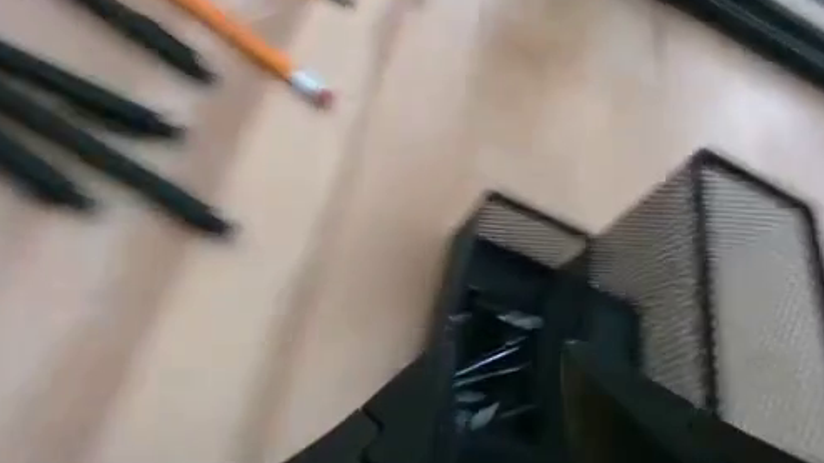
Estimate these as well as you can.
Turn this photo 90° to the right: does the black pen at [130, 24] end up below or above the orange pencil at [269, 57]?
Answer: above
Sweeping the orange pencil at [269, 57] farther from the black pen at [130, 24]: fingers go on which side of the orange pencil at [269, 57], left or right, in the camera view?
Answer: left
